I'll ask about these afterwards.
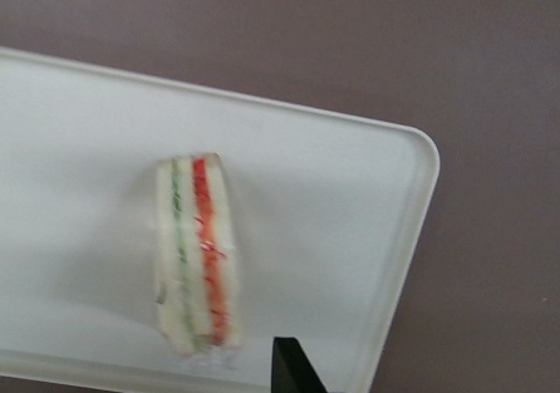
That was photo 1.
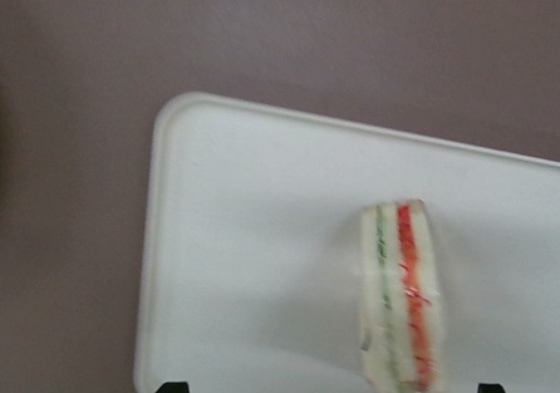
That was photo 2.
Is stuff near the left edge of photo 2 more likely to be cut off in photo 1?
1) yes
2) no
1) yes
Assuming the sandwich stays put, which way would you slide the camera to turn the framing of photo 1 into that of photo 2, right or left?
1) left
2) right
1) left
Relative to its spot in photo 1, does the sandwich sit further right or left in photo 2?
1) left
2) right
2) right
